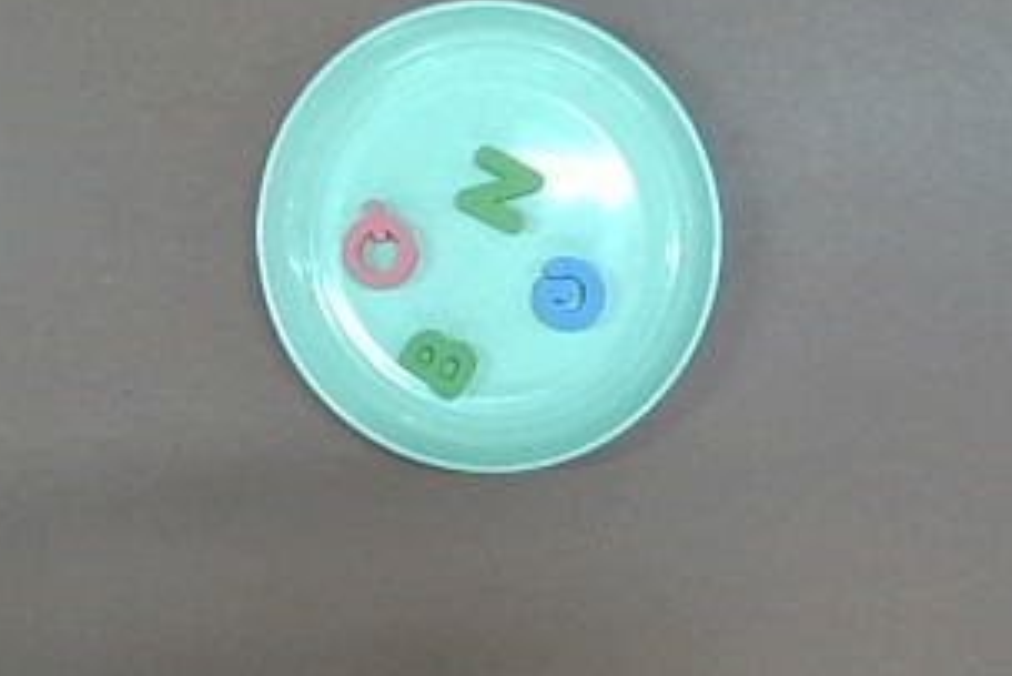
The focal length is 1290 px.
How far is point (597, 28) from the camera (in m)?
0.556
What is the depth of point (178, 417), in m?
0.590
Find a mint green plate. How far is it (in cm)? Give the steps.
Pixel: (487, 188)
Edges: (489, 1), (489, 471)
Span in pixels = 471 - 1 = 470 px
Physical span ≈ 19.9 cm
Depth = focal length · physical span / span in pixels = 1290 · 19.9 / 470 = 54.6 cm
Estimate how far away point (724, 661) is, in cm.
60.5
